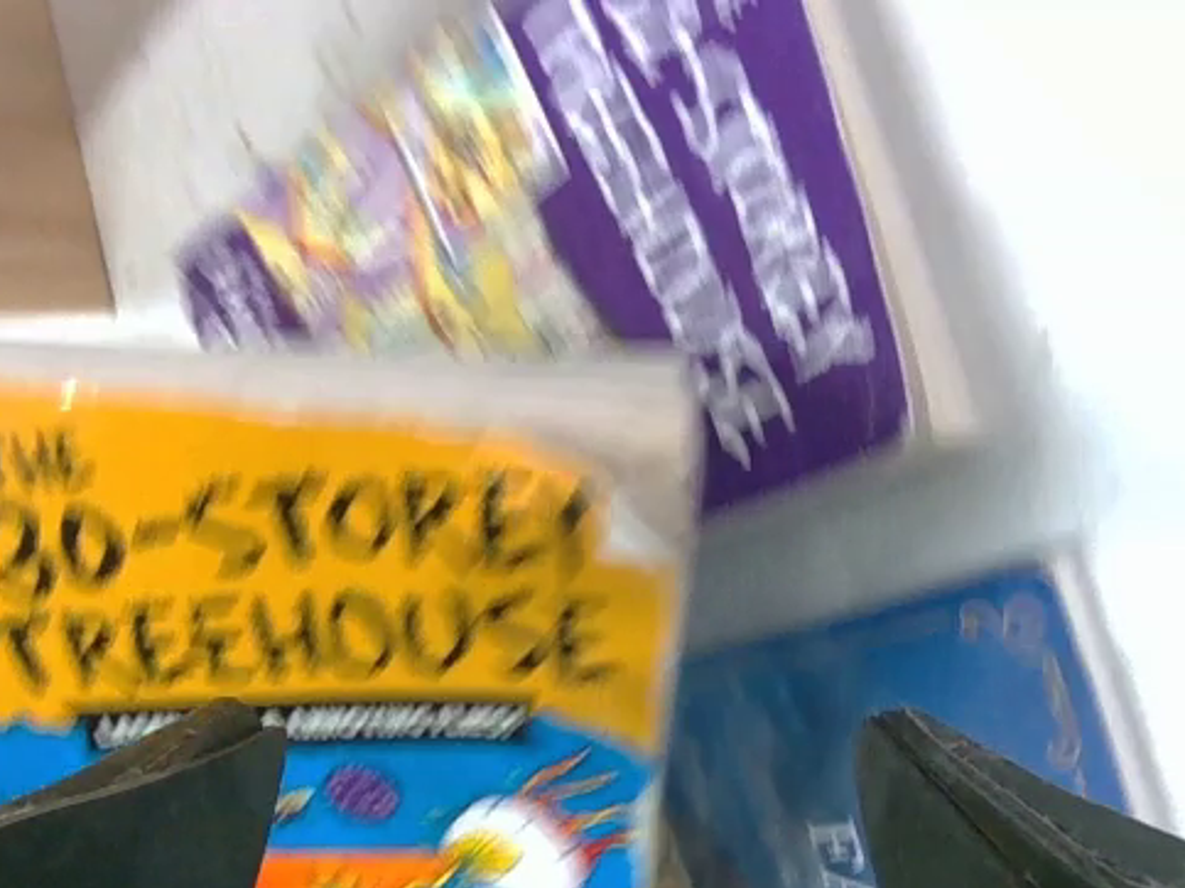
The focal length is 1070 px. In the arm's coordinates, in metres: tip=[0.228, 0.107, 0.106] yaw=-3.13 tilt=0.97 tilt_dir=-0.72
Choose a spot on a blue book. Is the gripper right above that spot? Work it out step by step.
Blue book: at (977, 656)
Spot straight below the gripper: (939, 581)
Error right in the image ~ 0.011 m
Error up in the image ~ -0.013 m
Image right, in the arm's axes = (cos(yaw), sin(yaw)) = (cos(-3.13), sin(-3.13)) = (-1.000, -0.012)
Image up, in the arm's axes = (-sin(yaw), cos(yaw)) = (0.012, -1.000)
Move = error right * image right + error up * image up = 0.011 * (-1.000, -0.012) + (-0.013) * (0.012, -1.000) = (-0.011, 0.013) m
New position = tip + move = (0.228, 0.107) + (-0.011, 0.013) = (0.217, 0.120) m
Distance to move = sqrt((-0.011)**2 + 0.013**2) = 0.017 m
Lined up (within 0.02 m)? 0.017 < 0.02, so yes
